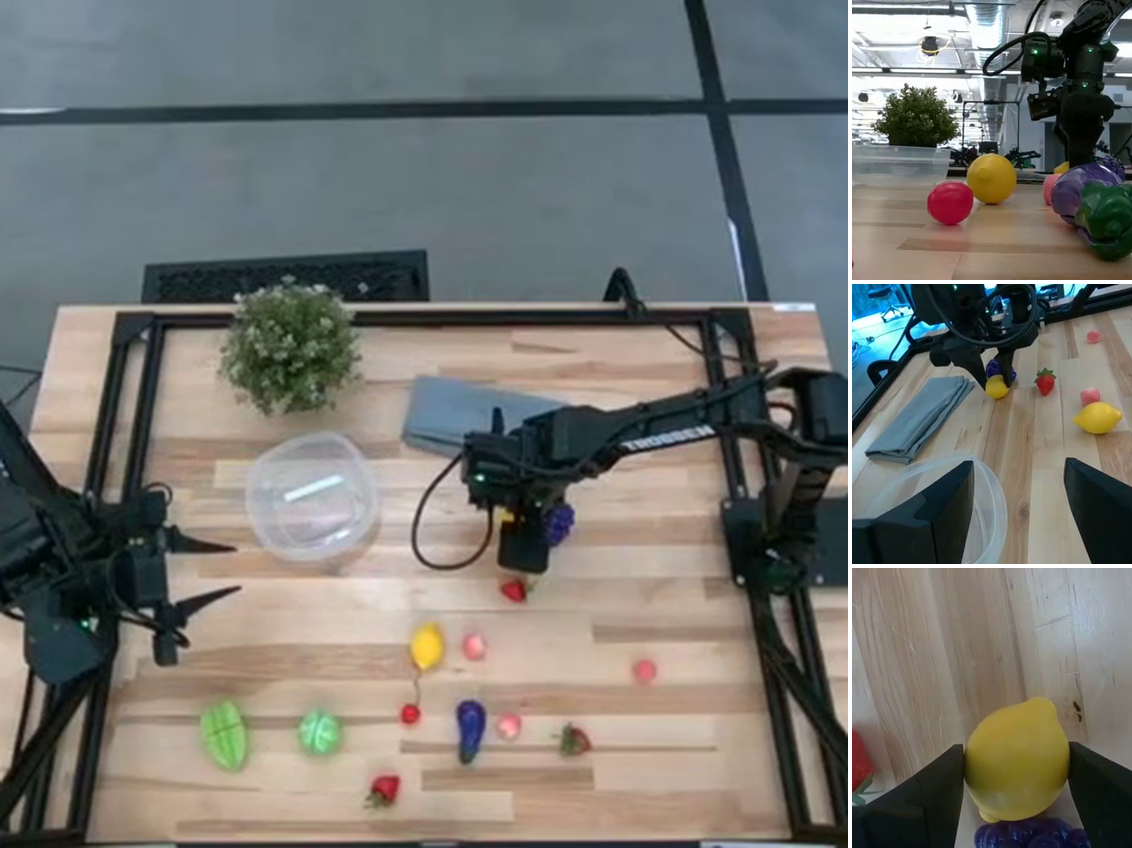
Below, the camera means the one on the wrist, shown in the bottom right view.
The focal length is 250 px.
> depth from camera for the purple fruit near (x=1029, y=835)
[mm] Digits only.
116
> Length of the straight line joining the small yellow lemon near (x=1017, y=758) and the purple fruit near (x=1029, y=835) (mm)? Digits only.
49
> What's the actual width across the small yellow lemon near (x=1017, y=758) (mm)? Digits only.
42
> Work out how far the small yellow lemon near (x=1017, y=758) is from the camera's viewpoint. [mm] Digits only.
91
